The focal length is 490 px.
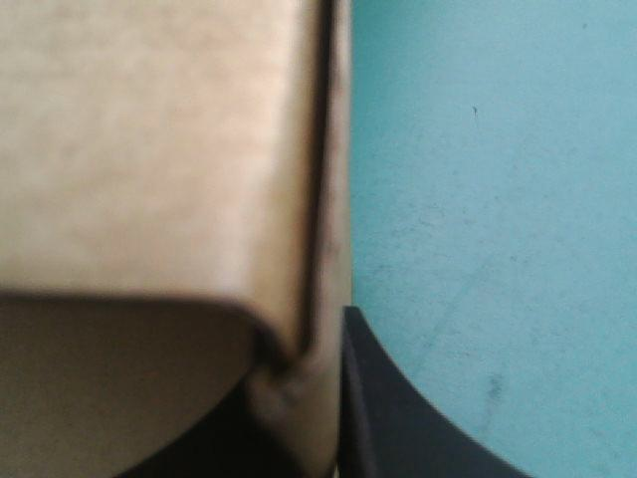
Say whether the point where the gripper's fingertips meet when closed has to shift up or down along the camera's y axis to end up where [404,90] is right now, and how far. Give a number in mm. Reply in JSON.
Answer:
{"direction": "up", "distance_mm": 98}

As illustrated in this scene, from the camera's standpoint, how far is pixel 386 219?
23.0cm

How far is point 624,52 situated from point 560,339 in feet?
0.502

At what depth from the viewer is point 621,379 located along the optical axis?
18.8 cm

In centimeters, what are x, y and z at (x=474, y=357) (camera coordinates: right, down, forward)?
(6.3, 5.7, 19.9)

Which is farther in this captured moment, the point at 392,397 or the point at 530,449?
the point at 530,449

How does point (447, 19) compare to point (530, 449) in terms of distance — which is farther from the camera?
point (447, 19)

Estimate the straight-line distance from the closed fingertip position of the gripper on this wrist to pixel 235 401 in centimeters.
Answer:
4.6

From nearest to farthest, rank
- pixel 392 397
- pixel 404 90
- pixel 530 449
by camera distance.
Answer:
pixel 392 397
pixel 530 449
pixel 404 90

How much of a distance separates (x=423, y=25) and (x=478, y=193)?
4.26 inches

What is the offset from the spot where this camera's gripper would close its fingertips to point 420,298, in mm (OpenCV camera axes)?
(43, 3, 90)

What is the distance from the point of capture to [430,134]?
0.246 meters

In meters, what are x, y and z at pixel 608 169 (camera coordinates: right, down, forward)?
(0.132, -0.021, 0.225)

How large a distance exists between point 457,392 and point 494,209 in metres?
0.082

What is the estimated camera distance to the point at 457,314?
0.207 meters

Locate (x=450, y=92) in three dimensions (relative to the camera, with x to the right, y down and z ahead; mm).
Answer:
(69, -64, 255)

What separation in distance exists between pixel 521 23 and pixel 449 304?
0.162 meters

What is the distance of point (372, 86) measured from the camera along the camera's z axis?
0.865 ft

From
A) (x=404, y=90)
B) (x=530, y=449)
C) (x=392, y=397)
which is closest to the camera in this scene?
(x=392, y=397)

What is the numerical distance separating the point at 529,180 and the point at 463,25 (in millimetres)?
100

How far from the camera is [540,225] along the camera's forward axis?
0.218m

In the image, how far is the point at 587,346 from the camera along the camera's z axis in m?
0.195

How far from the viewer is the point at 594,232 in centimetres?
21.4

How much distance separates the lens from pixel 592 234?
214 mm

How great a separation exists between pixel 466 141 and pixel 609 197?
0.067 meters

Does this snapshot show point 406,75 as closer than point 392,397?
No

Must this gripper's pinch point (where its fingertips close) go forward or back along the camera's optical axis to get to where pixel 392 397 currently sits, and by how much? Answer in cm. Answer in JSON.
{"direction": "back", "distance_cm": 4.2}
